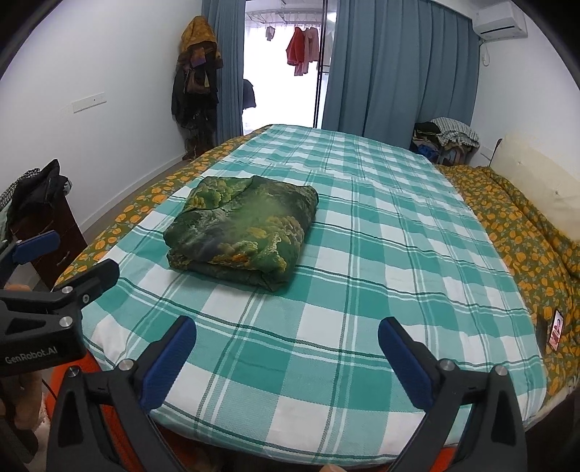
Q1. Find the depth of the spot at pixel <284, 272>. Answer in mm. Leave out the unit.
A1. 399

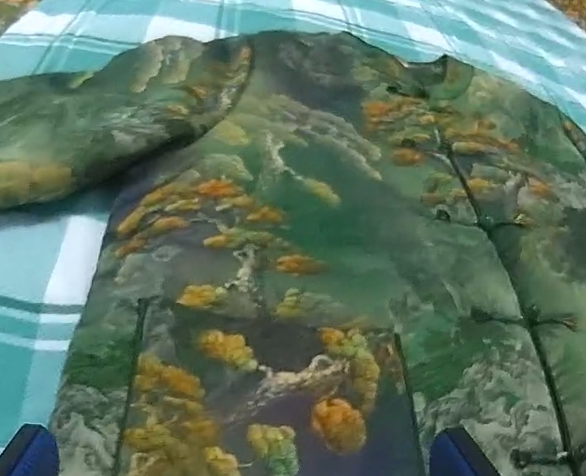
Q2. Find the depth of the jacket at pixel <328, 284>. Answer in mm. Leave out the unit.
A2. 286

